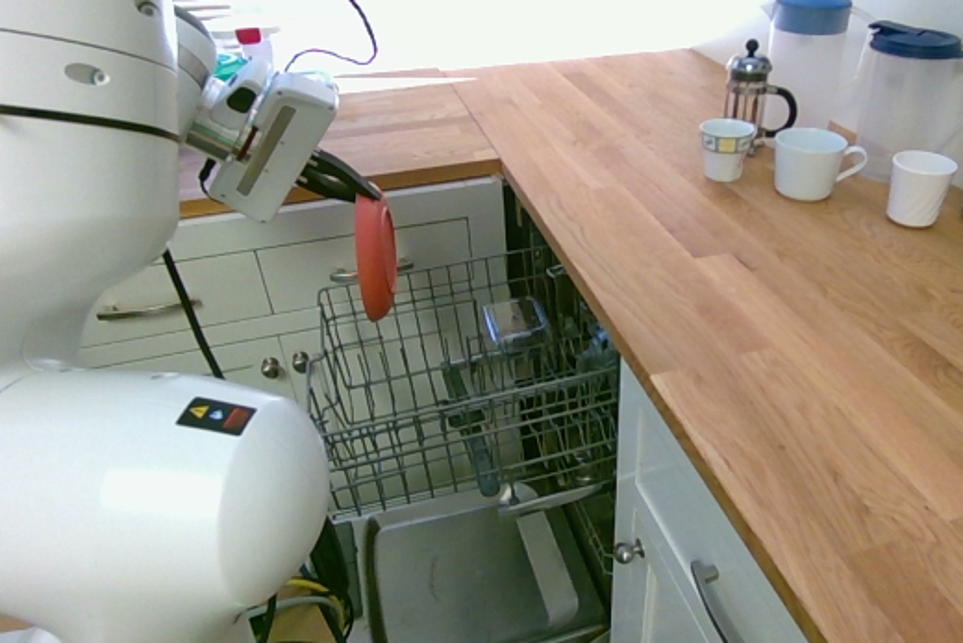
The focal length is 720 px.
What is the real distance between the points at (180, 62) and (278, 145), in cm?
16.4
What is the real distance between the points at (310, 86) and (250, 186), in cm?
15.4
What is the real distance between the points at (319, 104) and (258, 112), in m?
0.067
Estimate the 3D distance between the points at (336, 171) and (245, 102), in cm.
13.4
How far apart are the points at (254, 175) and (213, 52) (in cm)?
17.7
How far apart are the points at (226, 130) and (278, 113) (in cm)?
6.0
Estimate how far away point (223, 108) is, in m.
0.801
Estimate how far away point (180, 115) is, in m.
0.715
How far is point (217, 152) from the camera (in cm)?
82.8
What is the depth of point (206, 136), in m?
0.810
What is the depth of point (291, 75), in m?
0.834
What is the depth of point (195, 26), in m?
0.719
